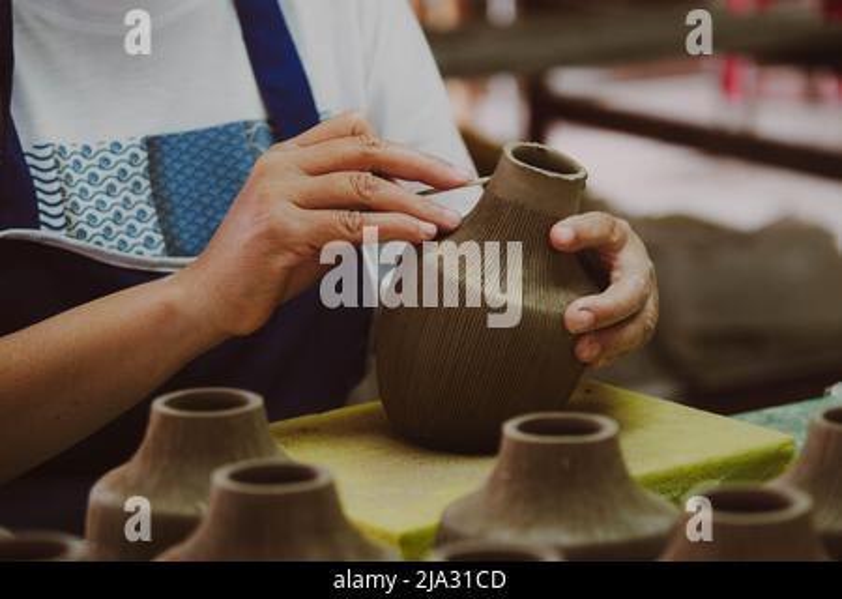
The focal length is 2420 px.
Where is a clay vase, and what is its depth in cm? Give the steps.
Pixel: (463, 343)
Opposite edges: (433, 448), (556, 152)
Size in pixels = sqrt((556 - 433)**2 + (448 - 152)**2) = 321 px
Physical size ~ 18.8 cm
Distance = focal length * physical size / size in pixels = 2420 * 18.8 / 321 = 141.7 cm
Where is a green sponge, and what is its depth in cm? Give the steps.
Pixel: (444, 478)
Opposite edges: (283, 448), (792, 440)
Size in pixels = sqrt((792 - 283)**2 + (448 - 440)**2) = 509 px
Physical size ~ 29.7 cm
Distance = focal length * physical size / size in pixels = 2420 * 29.7 / 509 = 141.2 cm
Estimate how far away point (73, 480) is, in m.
1.62
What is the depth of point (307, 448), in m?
1.45
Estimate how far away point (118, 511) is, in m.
1.22
